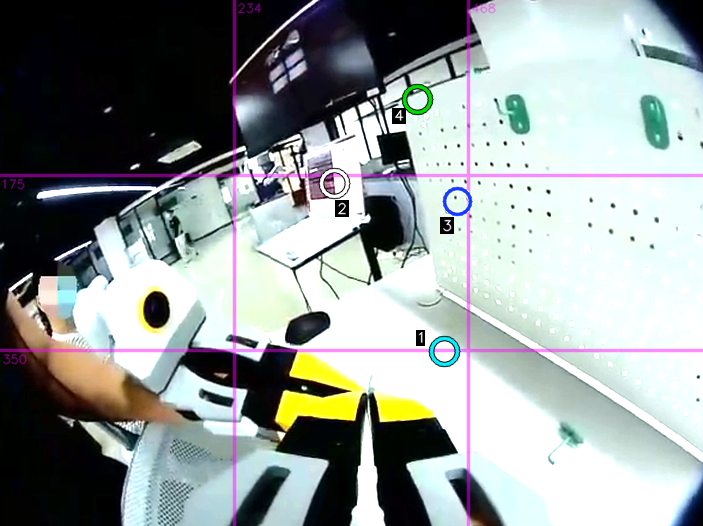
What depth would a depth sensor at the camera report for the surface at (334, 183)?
76.0 cm

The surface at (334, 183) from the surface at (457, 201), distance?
48.9 cm

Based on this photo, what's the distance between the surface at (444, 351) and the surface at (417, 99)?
39.1 cm

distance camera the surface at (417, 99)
31.6 cm

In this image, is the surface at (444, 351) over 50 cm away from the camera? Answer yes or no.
No

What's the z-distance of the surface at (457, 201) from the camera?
34.6 cm

